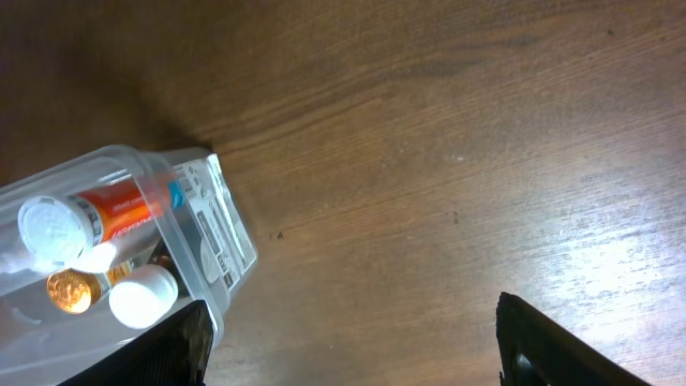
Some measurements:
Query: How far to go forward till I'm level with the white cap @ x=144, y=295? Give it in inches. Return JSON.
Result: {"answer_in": 2.9}
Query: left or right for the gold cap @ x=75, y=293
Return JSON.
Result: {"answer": "left"}
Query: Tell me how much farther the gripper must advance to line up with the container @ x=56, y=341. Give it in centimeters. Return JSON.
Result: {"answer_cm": 19.2}
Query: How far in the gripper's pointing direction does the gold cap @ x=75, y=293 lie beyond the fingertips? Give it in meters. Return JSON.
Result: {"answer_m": 0.139}
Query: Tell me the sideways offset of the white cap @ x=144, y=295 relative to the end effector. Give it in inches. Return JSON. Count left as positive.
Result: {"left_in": 4.2}
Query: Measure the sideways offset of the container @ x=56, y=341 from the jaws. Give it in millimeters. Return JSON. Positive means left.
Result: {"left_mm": 301}
